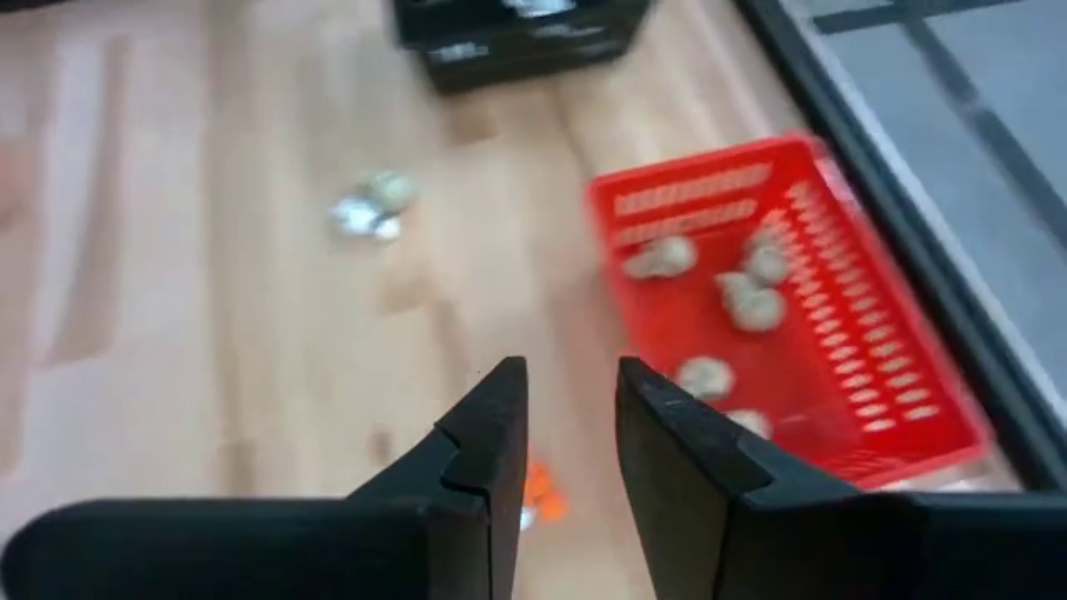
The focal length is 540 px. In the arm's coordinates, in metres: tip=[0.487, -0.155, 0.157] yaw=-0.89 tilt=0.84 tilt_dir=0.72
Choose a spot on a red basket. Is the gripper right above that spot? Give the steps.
Red basket: pixel (851, 380)
Going straight down, the gripper lands at: (567, 495)
Error right in the picture ≈ 0.134 m
Error up in the picture ≈ 0.047 m
Picture right, in the arm's axes = (cos(yaw), sin(yaw)) = (cos(-0.89), sin(-0.89)) = (0.629, -0.777)
Picture up, in the arm's axes = (-sin(yaw), cos(yaw)) = (0.777, 0.629)
Move = error right × picture right + error up × picture up = 0.134 × (0.629, -0.777) + 0.047 × (0.777, 0.629) = (0.121, -0.075) m
Goal = tip + move = (0.487, -0.155) + (0.121, -0.075) = (0.608, -0.230) m
Distance to move = √(0.121² + (-0.075)²) = 0.142 m
Lined up (within 0.02 m)? 0.142 ≥ 0.02, so no
